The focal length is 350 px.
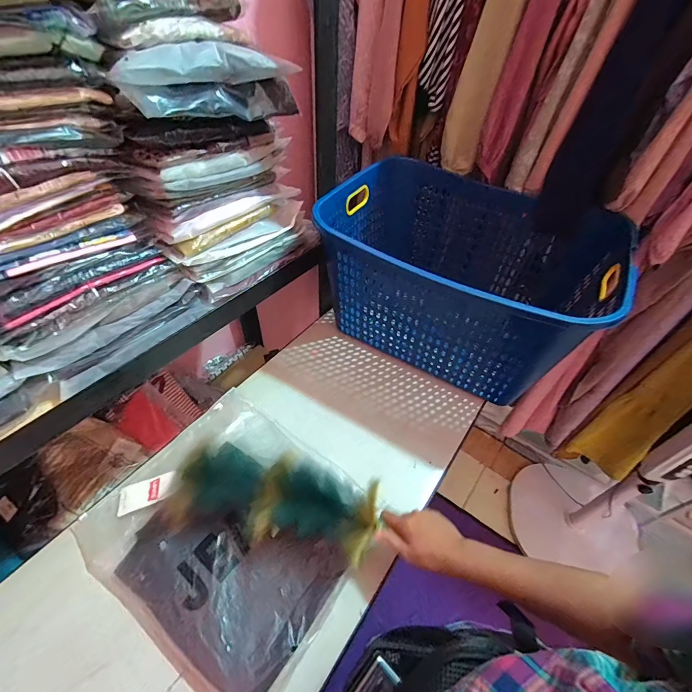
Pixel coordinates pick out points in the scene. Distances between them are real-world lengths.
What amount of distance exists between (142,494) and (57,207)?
46.4cm

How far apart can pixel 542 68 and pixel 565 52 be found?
0.042 meters

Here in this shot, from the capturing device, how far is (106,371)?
0.536 meters

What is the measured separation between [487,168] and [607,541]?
1.256 metres

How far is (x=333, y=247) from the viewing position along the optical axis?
2.179ft

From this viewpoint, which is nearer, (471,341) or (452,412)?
(471,341)

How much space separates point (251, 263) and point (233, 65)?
0.310m

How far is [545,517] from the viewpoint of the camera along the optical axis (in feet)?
4.223

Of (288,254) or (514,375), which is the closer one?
(514,375)

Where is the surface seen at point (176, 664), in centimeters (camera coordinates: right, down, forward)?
(-22.1, 41.6, 45.6)

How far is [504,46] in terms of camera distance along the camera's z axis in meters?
0.648

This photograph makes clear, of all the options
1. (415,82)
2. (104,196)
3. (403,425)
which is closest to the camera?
(104,196)

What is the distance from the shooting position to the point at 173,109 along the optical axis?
46.8cm

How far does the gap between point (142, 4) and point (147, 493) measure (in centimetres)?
69.4

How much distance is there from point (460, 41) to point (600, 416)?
1.005 metres

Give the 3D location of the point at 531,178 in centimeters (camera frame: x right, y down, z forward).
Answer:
(39.8, -36.0, 75.1)

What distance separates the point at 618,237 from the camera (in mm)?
723

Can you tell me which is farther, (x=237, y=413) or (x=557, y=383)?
(x=557, y=383)

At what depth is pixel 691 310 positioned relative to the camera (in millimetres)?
724

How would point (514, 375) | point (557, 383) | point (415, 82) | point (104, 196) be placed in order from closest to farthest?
point (104, 196), point (514, 375), point (415, 82), point (557, 383)

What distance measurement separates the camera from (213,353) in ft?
4.258

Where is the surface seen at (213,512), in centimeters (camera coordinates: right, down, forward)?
(-20.0, 25.2, 52.8)

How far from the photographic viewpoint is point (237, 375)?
125.2cm
